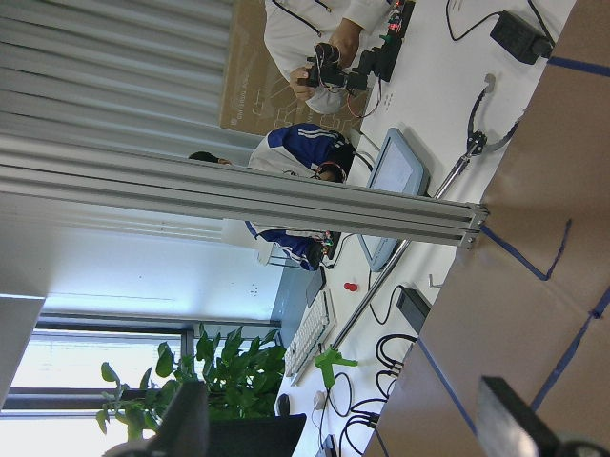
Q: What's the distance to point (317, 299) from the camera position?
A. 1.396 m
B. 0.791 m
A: A
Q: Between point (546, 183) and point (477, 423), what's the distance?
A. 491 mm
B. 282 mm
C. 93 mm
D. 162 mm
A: A
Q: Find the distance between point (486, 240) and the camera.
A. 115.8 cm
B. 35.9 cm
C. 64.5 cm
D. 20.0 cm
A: C
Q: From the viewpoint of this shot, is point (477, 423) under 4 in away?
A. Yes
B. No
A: B
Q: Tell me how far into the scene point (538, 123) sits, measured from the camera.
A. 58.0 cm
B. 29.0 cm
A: A
